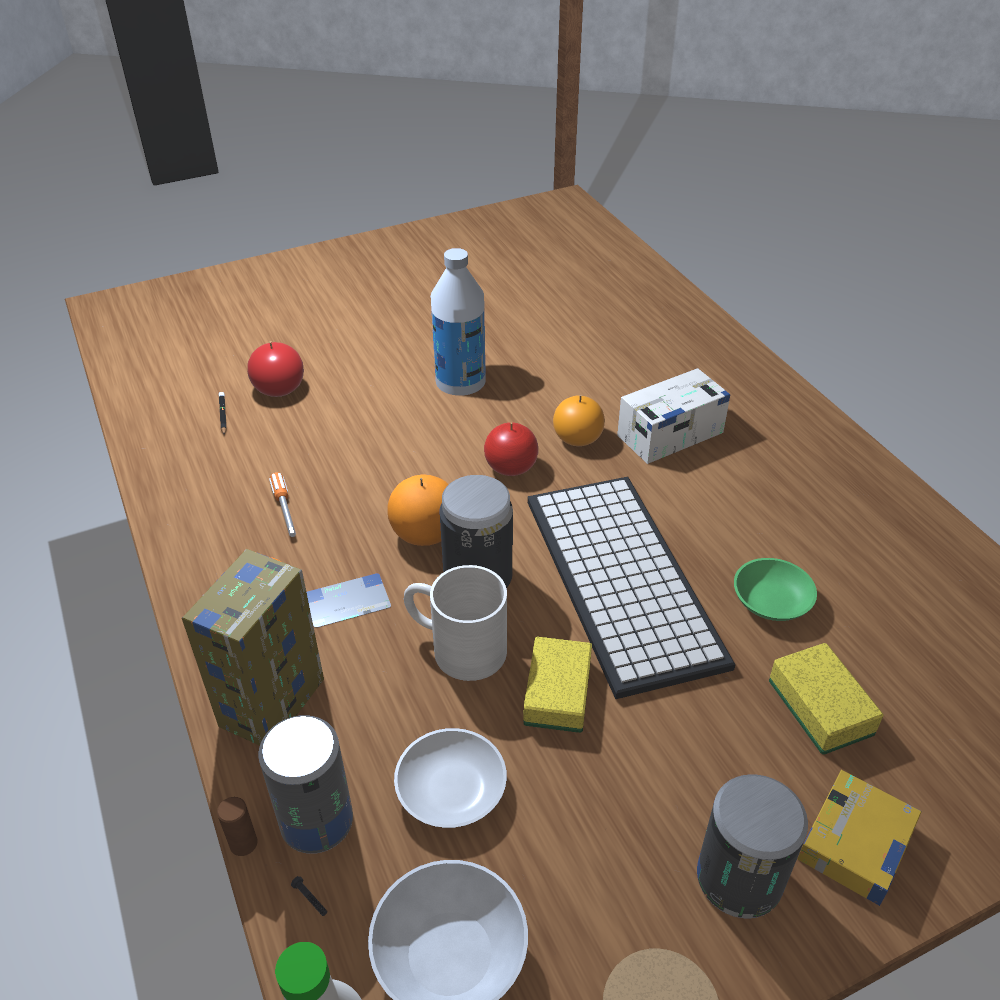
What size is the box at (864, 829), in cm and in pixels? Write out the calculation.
Physical span: about 9.3 cm
Opposite edges: (838, 881), (884, 792)
Span in the image = sqrt((884 - 838)^2 + (881 - 792)^2) = 100 px
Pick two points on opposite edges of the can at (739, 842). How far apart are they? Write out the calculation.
Physical span: about 7.1 cm
Opposite edges: (706, 831), (795, 861)
Span in the image = sqrt((795 - 706)^2 + (861 - 831)^2) = 94 px
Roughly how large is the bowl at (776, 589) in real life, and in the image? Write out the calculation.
Physical span: about 8.6 cm
Opposite edges: (735, 589), (816, 589)
Span in the image = 816 - 735 = 81 px
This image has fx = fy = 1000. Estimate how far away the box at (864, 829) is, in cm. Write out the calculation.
Depth = focal length * physical span / span in the image = 1000 * 9.3 / 100 = 93.0 cm
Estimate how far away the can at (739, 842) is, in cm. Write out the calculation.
Depth = focal length * physical span / span in the image = 1000 * 7.1 / 94 = 75.5 cm
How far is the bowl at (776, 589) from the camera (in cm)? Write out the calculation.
Depth = focal length * physical span / span in the image = 1000 * 8.6 / 81 = 106.2 cm
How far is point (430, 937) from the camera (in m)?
0.830
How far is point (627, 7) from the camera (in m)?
3.815
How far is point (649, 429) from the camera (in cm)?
123.7
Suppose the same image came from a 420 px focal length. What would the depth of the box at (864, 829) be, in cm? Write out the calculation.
Depth = focal length * physical span / span in the image = 420 * 9.3 / 100 = 39.1 cm
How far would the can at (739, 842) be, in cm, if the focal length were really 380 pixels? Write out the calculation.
Depth = focal length * physical span / span in the image = 380 * 7.1 / 94 = 28.7 cm
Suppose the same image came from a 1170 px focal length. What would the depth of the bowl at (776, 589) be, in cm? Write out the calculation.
Depth = focal length * physical span / span in the image = 1170 * 8.6 / 81 = 124.2 cm
